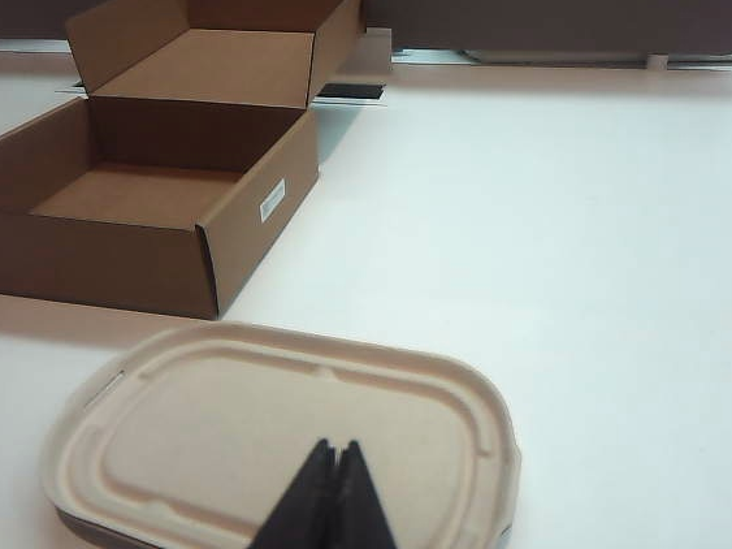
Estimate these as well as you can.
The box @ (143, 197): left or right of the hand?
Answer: left
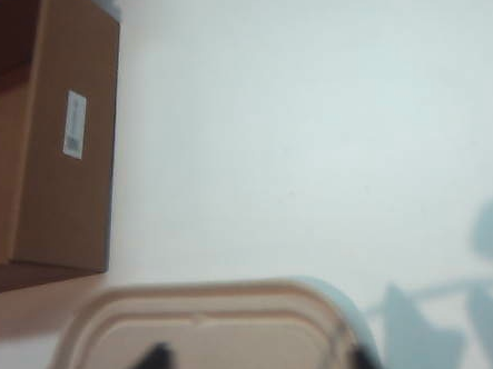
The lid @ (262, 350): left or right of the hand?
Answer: left
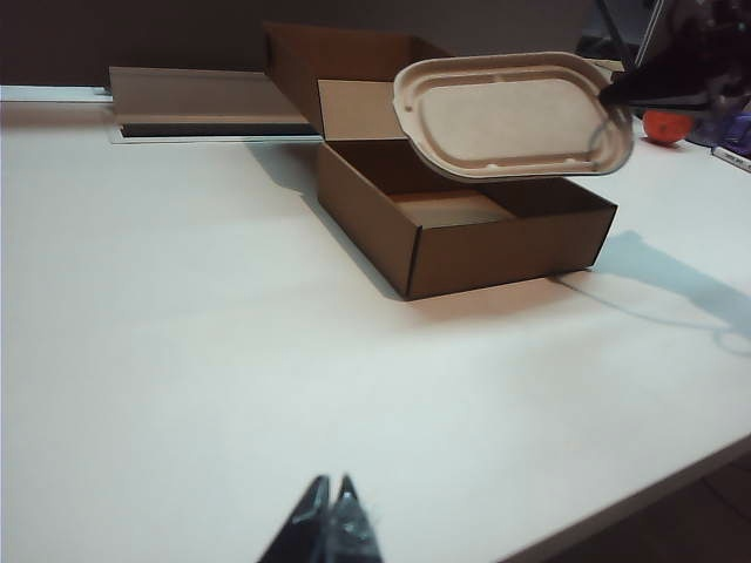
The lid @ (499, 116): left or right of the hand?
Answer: right
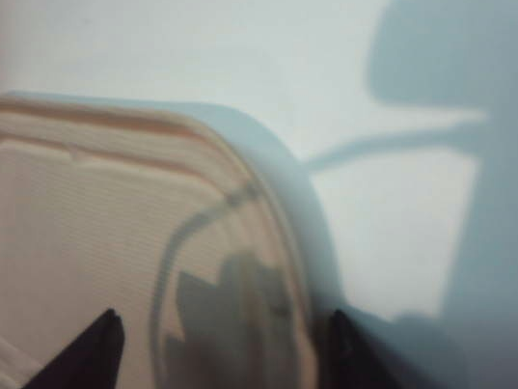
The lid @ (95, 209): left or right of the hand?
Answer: left
